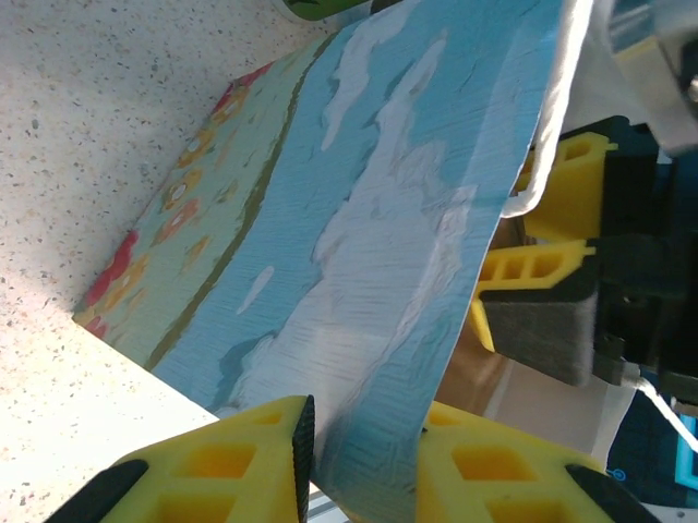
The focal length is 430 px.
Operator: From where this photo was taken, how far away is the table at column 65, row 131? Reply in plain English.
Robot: The table at column 65, row 131 sits about 25.9 centimetres away.
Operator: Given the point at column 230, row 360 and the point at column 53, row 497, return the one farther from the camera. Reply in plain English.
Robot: The more distant is the point at column 53, row 497.
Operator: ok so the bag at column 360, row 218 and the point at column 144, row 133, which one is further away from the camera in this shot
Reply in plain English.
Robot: the point at column 144, row 133
